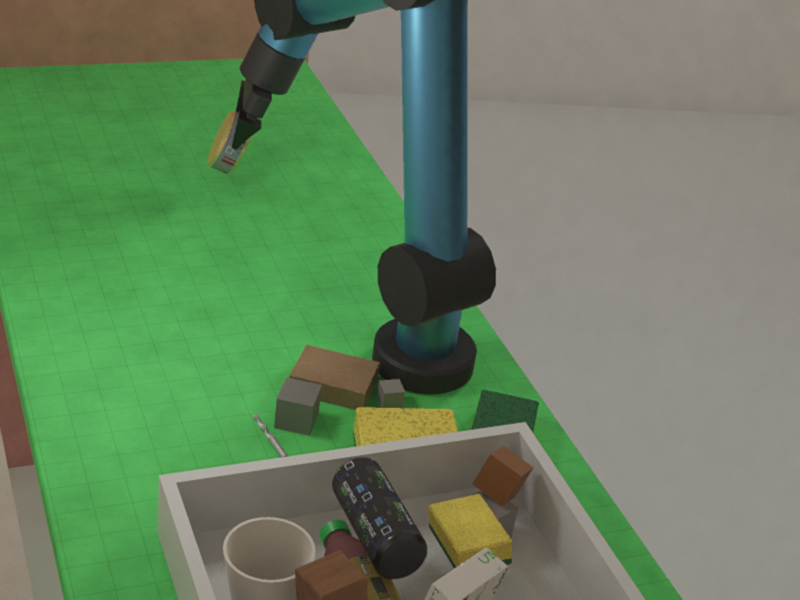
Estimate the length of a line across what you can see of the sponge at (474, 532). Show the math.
Physical size ≈ 6.3 cm
Opposite edges: (438, 541), (502, 527)
Size in pixels = √((502 − 438)² + (541 − 527)²) = 66 px
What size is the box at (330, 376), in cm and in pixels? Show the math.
Physical size ≈ 9.5 cm
Opposite edges: (294, 367), (373, 387)
Size in pixels = √((373 − 294)² + (387 − 367)²) = 81 px
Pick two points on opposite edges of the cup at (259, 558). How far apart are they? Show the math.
Physical size ≈ 8.3 cm
Opposite edges: (224, 558), (313, 558)
Size in pixels = 313 − 224 = 89 px
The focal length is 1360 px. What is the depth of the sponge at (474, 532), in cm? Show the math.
Distance from the camera = focal length × physical size ÷ size in pixels = 1360 × 6.3 ÷ 66 = 129.8 cm
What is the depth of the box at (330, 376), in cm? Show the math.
Distance from the camera = focal length × physical size ÷ size in pixels = 1360 × 9.5 ÷ 81 = 159.5 cm
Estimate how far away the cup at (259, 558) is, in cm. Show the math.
Distance from the camera = focal length × physical size ÷ size in pixels = 1360 × 8.3 ÷ 89 = 126.8 cm
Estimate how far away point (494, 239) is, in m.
3.656
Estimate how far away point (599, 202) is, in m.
3.902
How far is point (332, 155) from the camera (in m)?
2.106
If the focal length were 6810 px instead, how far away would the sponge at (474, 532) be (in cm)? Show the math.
Distance from the camera = focal length × physical size ÷ size in pixels = 6810 × 6.3 ÷ 66 = 650.0 cm
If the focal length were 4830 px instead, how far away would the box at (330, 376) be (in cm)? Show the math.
Distance from the camera = focal length × physical size ÷ size in pixels = 4830 × 9.5 ÷ 81 = 566.5 cm
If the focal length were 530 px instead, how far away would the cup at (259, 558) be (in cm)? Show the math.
Distance from the camera = focal length × physical size ÷ size in pixels = 530 × 8.3 ÷ 89 = 49.4 cm
